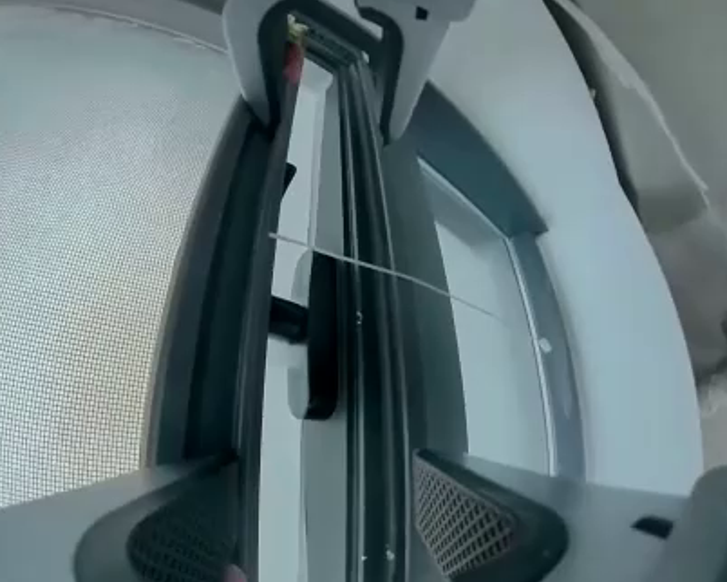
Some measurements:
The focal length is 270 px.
Query: How far into the scene is the bar at pixel (x=324, y=351), counting from the camera, in cm?
Result: 16.5 cm
Query: How much distance separates the camera from the spot at pixel (x=107, y=440), in cm?
Result: 9.4 cm
Query: Which of these two is further from the camera: the spot at pixel (x=80, y=413), the spot at pixel (x=543, y=167)?
Result: the spot at pixel (x=543, y=167)
Query: Which is closer to the camera if you compare the spot at pixel (x=557, y=337) and the spot at pixel (x=357, y=125)?
Result: the spot at pixel (x=357, y=125)
Query: From this vantage point, how far off is the spot at pixel (x=485, y=132), in cm?
Result: 52.6 cm
